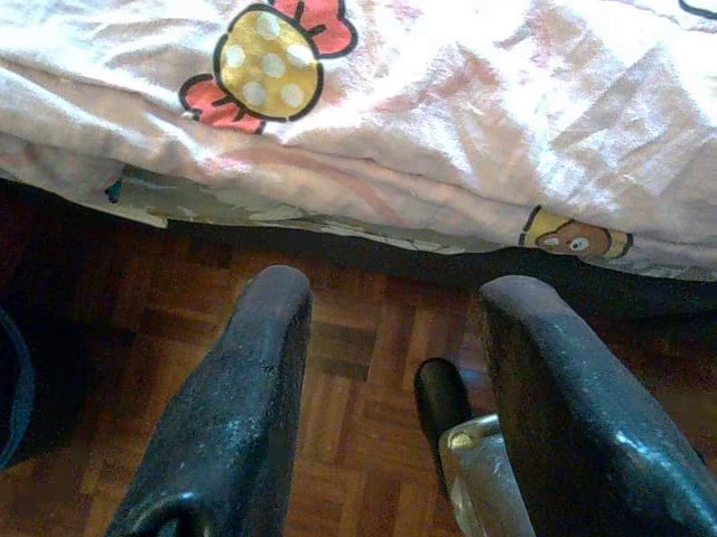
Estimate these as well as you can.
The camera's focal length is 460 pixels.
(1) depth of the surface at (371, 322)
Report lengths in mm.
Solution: 712 mm
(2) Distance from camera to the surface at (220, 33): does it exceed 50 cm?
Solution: no
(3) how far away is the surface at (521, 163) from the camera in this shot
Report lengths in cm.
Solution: 28.2 cm
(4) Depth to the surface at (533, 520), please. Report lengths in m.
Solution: 0.077 m
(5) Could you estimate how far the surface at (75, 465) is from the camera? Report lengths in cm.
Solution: 72.4 cm
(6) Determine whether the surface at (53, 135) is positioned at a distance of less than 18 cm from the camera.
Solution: no
